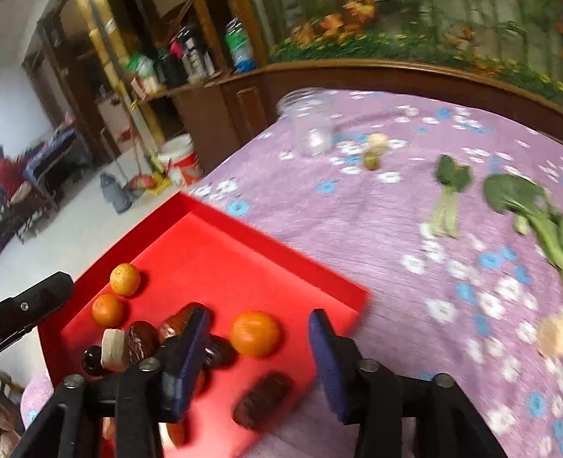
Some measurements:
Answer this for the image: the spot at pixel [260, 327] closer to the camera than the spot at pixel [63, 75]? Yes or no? yes
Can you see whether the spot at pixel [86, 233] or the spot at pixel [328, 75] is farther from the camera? the spot at pixel [86, 233]
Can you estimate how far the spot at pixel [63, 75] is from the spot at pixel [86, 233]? 2235 mm
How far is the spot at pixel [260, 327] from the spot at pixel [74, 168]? 4172 mm
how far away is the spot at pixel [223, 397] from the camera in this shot 155 mm
